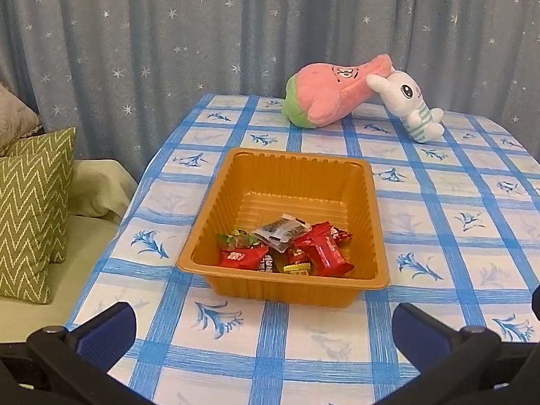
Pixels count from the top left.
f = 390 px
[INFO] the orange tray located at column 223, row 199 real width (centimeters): 21.3
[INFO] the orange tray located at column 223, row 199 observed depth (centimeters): 50.8
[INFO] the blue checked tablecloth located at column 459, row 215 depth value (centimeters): 56.8
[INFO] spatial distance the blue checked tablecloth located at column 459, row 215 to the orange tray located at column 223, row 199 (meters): 0.368
